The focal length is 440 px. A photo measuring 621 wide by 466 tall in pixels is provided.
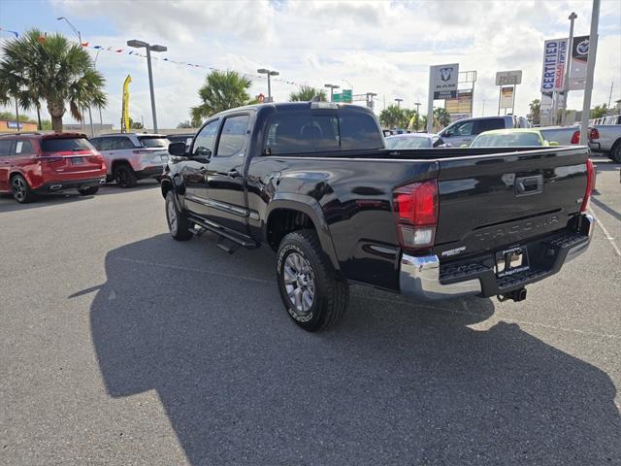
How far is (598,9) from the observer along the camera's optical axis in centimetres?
1273

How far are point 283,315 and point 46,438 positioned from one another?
6.60 ft

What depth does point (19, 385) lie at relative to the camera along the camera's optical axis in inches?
117

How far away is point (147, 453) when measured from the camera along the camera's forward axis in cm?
230

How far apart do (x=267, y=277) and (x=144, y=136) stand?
11.0 m

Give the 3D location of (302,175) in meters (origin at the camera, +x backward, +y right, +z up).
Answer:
(-3.41, -0.06, 0.45)

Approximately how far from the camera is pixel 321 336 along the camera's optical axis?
3527 millimetres

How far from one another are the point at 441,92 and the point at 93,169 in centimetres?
3086

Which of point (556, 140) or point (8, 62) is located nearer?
point (556, 140)

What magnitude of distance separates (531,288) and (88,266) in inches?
207

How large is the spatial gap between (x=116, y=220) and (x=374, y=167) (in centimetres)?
729

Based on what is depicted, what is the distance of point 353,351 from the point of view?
3281mm

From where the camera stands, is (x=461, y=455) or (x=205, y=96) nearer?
(x=461, y=455)

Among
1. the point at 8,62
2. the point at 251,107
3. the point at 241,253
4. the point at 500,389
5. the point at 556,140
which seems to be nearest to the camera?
the point at 500,389

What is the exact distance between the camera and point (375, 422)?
2.49 m

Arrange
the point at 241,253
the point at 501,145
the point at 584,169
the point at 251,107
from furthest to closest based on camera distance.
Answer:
the point at 501,145 → the point at 241,253 → the point at 251,107 → the point at 584,169

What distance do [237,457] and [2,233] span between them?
7.66 meters

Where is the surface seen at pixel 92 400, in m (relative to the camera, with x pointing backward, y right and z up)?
(-2.77, -1.38, -1.06)

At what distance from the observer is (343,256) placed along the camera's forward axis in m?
3.10

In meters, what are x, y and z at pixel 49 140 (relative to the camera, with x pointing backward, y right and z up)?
(-11.07, -6.58, 2.34)

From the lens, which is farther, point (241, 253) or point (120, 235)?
point (120, 235)

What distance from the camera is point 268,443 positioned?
235 cm

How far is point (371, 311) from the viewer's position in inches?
157
